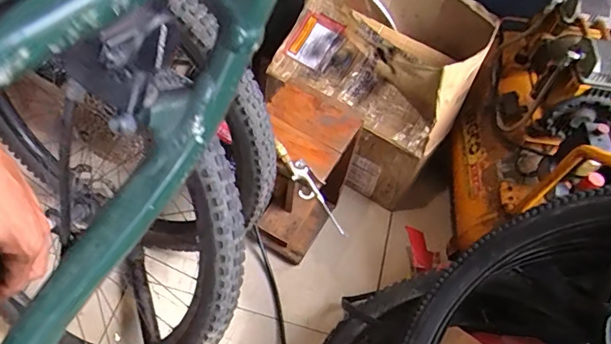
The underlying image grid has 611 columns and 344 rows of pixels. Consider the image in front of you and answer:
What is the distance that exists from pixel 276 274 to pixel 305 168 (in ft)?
1.350

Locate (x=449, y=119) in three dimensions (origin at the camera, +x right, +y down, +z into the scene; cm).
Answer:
(33.0, -11.9, 106.3)

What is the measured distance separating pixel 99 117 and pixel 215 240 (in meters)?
0.357

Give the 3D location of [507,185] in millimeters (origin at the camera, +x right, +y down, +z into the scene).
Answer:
(419, 28, 965)

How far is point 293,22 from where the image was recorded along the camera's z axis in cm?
120.5

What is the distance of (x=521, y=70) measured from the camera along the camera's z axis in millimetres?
1096

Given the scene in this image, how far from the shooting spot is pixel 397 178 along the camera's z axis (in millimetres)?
1188

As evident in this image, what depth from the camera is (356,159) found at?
121.7 cm

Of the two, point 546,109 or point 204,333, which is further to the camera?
point 546,109

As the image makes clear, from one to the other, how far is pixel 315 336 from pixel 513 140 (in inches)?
25.23

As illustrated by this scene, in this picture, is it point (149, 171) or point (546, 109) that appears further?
point (546, 109)

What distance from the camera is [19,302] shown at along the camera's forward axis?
1.018 meters

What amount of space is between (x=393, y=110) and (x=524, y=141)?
292 millimetres

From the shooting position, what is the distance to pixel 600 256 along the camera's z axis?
2.758 feet

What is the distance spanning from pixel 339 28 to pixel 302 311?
0.703m

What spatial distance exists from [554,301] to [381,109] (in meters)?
0.547

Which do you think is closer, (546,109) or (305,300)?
(546,109)

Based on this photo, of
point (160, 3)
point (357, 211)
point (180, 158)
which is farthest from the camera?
point (357, 211)

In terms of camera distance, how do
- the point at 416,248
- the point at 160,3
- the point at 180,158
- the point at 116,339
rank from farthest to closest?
the point at 416,248 > the point at 116,339 > the point at 180,158 > the point at 160,3

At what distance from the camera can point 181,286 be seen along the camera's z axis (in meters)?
1.146

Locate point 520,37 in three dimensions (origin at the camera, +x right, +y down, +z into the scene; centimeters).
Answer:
(48.4, -30.2, 104.3)

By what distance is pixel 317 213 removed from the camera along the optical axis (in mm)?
1281

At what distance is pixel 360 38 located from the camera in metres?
1.110
